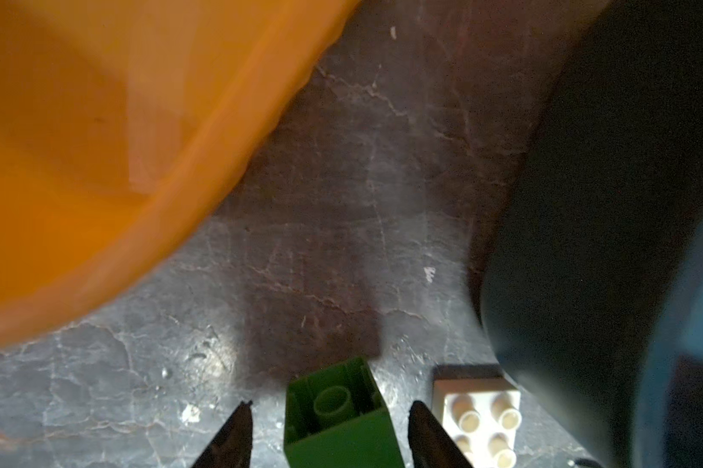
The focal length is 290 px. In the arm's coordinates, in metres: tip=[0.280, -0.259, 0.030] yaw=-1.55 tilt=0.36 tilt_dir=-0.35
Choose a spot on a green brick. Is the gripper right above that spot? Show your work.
Green brick: at (345, 447)
Where the gripper would land: (330, 416)
Offset right in the image ≈ 0.004 m
Offset up in the image ≈ -0.004 m
Image right, in the arm's axes = (cos(yaw), sin(yaw)) = (cos(-1.55), sin(-1.55)) = (0.021, -1.000)
Image up, in the arm's axes = (-sin(yaw), cos(yaw)) = (1.000, 0.021)
Move = offset right × image right + offset up × image up = 0.004 × (0.021, -1.000) + (-0.004) × (1.000, 0.021) = (-0.004, -0.004) m
Target = tip + move = (0.280, -0.259) + (-0.004, -0.004) = (0.276, -0.263) m
Distance to move = √((-0.004)² + (-0.004)²) = 0.006 m
Lined up (within 0.02 m)? 0.006 < 0.02, so yes
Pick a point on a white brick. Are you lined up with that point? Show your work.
White brick: at (480, 422)
Where the gripper would land: (330, 416)
Offset right in the image ≈ 0.059 m
Offset up in the image ≈ -0.013 m
Image right, in the arm's axes = (cos(yaw), sin(yaw)) = (cos(-1.55), sin(-1.55)) = (0.021, -1.000)
Image up, in the arm's axes = (-sin(yaw), cos(yaw)) = (1.000, 0.021)
Move = offset right × image right + offset up × image up = 0.059 × (0.021, -1.000) + (-0.013) × (1.000, 0.021) = (-0.012, -0.059) m
Target = tip + move = (0.280, -0.259) + (-0.012, -0.059) = (0.268, -0.318) m
Distance to move = √((-0.012)² + (-0.059)²) = 0.060 m
Lined up (within 0.02 m)? 0.060 ≥ 0.02, so no
